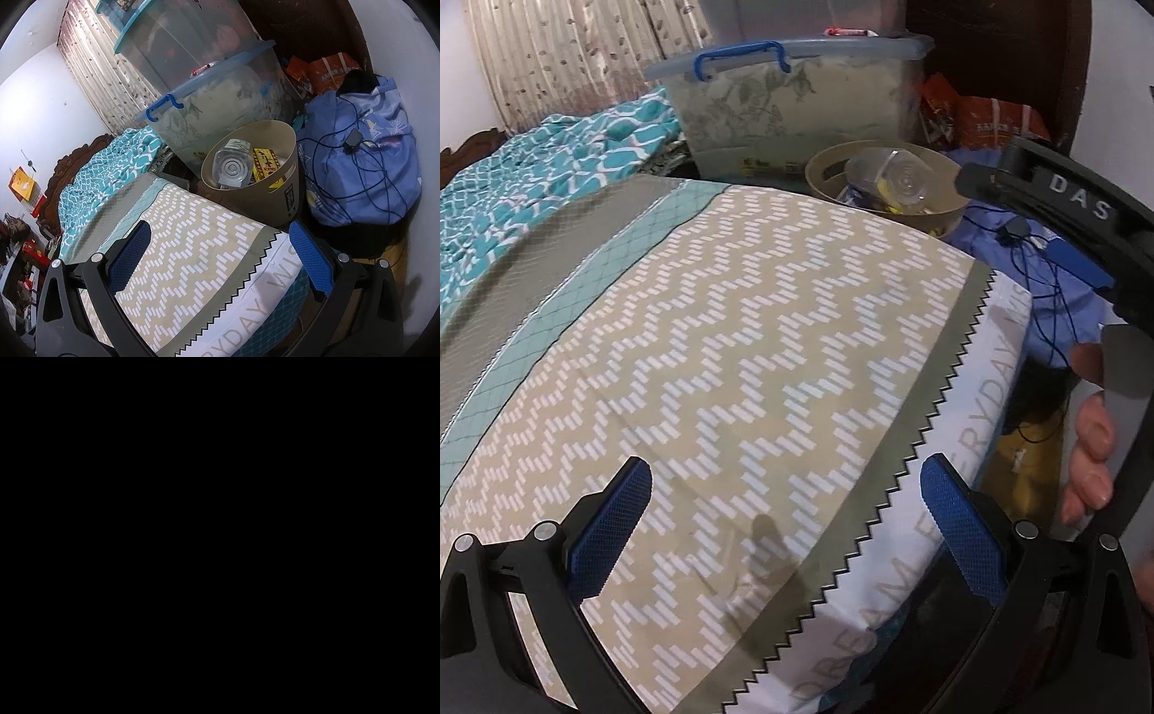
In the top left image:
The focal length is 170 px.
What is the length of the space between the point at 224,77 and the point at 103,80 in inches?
73.98

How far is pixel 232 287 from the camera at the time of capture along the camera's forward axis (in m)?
0.143

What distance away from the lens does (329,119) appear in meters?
0.495

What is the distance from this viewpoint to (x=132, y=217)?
369mm

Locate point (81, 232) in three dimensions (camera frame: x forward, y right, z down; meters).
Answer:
(0.505, -0.577, 0.232)

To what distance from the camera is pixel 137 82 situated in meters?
1.244

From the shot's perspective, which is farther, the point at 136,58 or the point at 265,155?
the point at 136,58

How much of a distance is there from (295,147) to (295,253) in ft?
0.652

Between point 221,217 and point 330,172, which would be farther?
point 330,172

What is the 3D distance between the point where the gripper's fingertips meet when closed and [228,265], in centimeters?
6.9

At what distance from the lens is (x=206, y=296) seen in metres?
0.147

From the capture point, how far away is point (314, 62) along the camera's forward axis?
2.207 ft

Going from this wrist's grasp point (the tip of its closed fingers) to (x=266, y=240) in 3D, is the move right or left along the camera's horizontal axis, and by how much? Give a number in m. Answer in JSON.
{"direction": "right", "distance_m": 0.047}

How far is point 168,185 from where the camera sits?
1.230 feet

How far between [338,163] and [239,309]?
452 mm

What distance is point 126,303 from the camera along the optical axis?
17.6cm

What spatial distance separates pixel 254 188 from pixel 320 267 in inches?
8.23

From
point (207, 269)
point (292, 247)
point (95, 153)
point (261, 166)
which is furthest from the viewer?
point (95, 153)

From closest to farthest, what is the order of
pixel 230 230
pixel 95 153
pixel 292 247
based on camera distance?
1. pixel 292 247
2. pixel 230 230
3. pixel 95 153

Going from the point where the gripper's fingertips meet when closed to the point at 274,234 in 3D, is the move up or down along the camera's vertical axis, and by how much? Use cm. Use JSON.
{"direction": "down", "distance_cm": 2.3}

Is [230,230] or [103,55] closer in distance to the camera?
[230,230]

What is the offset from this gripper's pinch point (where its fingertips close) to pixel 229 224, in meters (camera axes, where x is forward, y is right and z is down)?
(0.072, 0.010, 0.021)

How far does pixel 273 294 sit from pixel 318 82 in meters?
1.002

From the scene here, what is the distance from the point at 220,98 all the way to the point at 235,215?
0.959 ft

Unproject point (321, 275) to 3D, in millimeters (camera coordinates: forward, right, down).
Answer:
(61, 50, 48)

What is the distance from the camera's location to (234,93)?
36.1 centimetres

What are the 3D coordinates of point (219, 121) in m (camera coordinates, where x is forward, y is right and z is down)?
(0.432, -0.001, -0.146)
